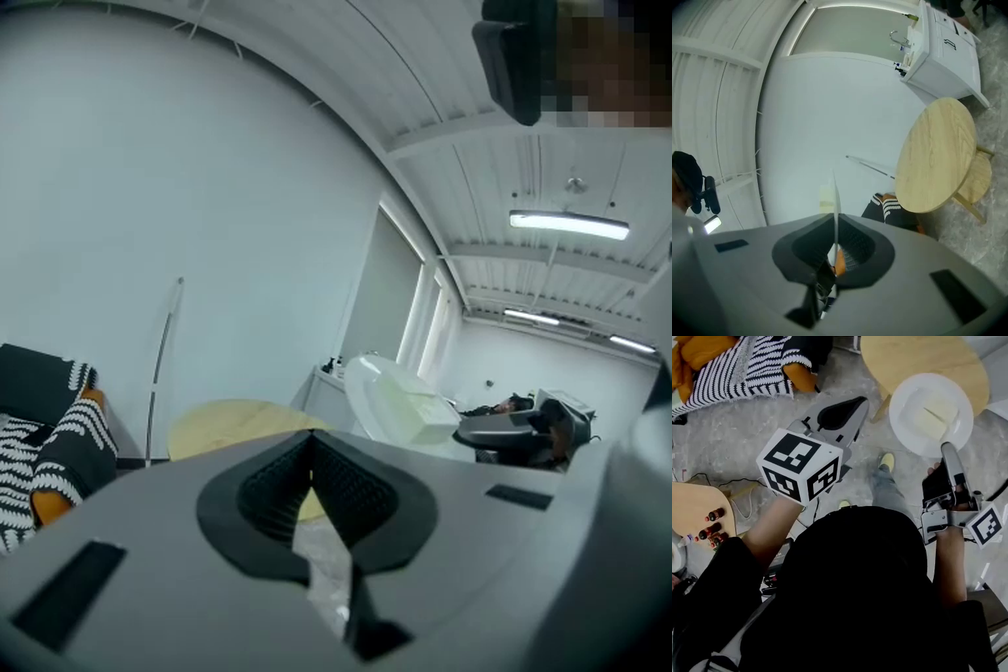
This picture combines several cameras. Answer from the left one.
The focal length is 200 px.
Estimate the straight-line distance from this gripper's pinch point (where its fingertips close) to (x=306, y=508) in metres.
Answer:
0.383

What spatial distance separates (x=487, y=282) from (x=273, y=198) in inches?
177.33

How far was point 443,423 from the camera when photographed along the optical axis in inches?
5.96

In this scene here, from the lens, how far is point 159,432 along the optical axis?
76.8cm

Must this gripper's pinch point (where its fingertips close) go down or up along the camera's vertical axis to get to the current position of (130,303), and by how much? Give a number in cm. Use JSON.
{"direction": "up", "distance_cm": 20.5}

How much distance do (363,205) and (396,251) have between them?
2.758 ft

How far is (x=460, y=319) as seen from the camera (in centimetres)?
488.0

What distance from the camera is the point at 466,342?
15.791ft

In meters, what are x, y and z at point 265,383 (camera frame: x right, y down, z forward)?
(-0.455, 0.317, 1.221)

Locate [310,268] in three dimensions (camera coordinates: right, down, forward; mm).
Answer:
(-167, -458, 1288)

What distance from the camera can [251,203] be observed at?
2.978ft

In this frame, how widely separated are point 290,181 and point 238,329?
975 millimetres

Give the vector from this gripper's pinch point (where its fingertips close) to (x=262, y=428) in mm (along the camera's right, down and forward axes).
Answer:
(-240, 264, 494)

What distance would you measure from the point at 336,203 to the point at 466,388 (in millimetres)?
5160

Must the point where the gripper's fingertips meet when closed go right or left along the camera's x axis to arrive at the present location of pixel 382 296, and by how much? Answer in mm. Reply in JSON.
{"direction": "right", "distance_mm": 529}

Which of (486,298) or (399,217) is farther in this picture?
(486,298)

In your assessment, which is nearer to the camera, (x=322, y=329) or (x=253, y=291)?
(x=253, y=291)

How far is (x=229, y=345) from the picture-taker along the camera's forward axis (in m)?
1.002

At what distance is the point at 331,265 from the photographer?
1420 millimetres

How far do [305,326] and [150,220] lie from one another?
1.084 metres

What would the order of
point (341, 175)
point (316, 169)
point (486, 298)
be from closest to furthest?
point (316, 169) < point (341, 175) < point (486, 298)

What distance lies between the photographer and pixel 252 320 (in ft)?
3.518

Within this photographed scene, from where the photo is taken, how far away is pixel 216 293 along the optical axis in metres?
0.891

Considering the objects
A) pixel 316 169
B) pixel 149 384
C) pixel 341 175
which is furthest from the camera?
pixel 341 175

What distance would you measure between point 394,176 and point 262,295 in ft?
5.724

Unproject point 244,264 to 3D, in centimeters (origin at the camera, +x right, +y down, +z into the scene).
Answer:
(-48.9, -39.3, 96.8)

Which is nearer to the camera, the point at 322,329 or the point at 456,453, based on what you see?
the point at 456,453
